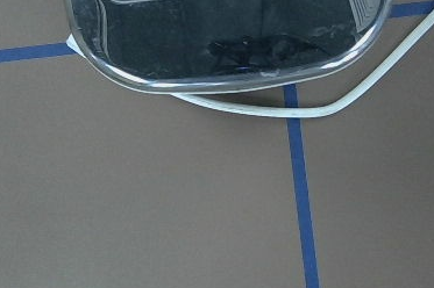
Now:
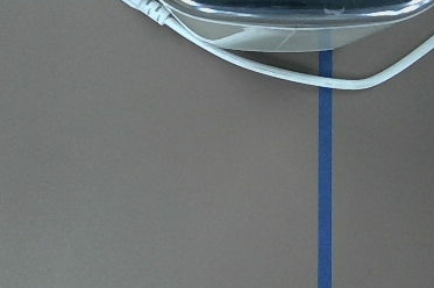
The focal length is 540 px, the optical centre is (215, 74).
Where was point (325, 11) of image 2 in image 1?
[261, 74]
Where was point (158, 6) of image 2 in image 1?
hidden
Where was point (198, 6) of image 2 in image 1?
[145, 82]
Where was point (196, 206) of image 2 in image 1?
[182, 245]
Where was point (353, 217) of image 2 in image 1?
[334, 239]
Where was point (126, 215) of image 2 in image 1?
[116, 262]
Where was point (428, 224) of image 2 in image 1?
[406, 237]
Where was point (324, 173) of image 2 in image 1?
[301, 199]
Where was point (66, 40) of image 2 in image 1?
[40, 100]
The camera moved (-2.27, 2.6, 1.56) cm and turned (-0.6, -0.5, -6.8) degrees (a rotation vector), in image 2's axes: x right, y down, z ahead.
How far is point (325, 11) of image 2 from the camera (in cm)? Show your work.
Match in image 1: (261, 74)
Lens distortion: small
Corrected for the turn = (261, 74) rotated by (0.6, 0.5, 6.8) degrees = (266, 74)
Disparity in y = 74 - 11 = 63 px
Pixels from centre = 74 - 74 = 0 px
Depth = (focal length × move down - pixels from centre × move ahead) / disparity = (540 × 2.6 - 0 × 1.56) / 63 = (1404 - 0) / 63 = 1404 / 63 = 22.3 cm
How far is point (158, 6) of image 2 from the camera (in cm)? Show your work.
Match in image 1: hidden, so can't triangulate
Estimated depth ≈ 39.0 cm
